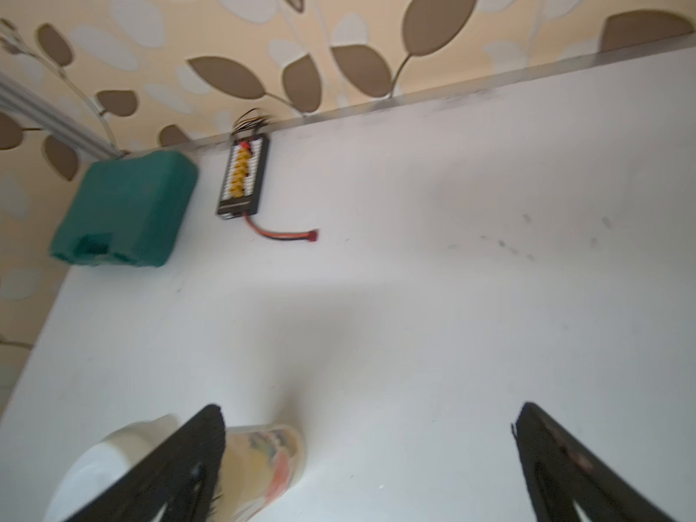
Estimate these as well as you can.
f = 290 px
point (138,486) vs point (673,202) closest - Point (138,486).
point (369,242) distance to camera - 374 millimeters.
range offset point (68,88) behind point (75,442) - 100 millimeters.
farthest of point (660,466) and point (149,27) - Point (149,27).
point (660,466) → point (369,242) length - 314 millimeters.
